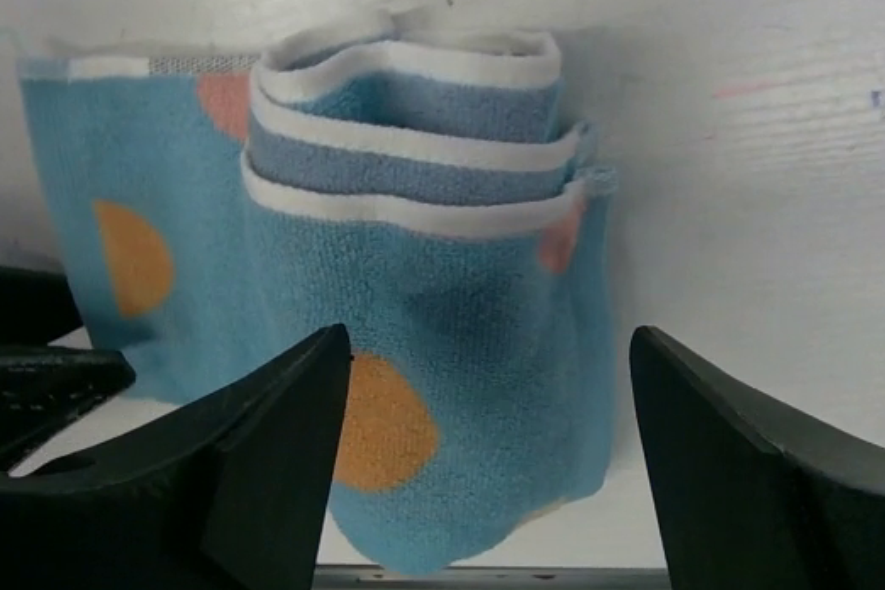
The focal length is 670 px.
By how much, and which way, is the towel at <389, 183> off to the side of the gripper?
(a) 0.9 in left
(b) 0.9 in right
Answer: a
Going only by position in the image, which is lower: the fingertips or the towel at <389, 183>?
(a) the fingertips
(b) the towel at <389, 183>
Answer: a
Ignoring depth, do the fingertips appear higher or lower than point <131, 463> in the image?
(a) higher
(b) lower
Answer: a
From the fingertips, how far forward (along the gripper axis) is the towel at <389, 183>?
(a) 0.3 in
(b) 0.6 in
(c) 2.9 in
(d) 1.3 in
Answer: d
